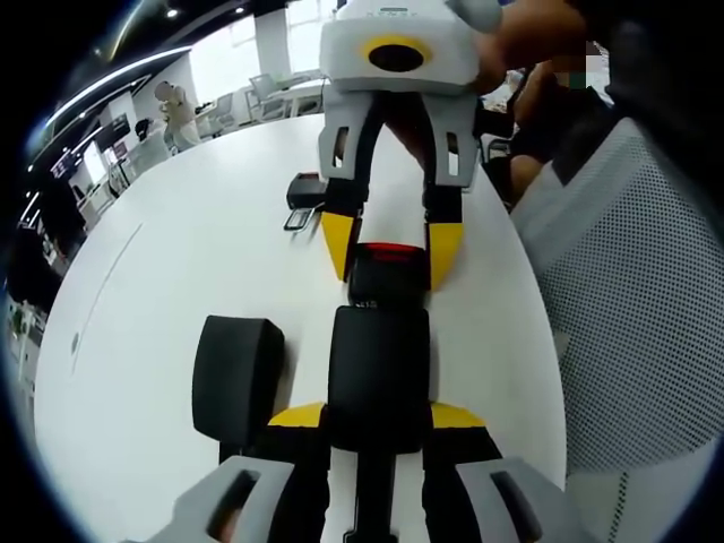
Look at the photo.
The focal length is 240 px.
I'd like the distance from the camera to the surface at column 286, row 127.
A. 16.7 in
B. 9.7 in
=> A.
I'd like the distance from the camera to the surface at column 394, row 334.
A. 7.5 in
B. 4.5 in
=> B.
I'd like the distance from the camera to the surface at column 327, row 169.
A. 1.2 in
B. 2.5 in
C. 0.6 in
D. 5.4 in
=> D.
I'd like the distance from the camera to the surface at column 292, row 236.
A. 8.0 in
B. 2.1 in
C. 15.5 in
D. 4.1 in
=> A.
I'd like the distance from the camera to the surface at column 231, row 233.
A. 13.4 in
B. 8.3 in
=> B.
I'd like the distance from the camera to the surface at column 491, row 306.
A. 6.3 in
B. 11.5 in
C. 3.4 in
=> A.
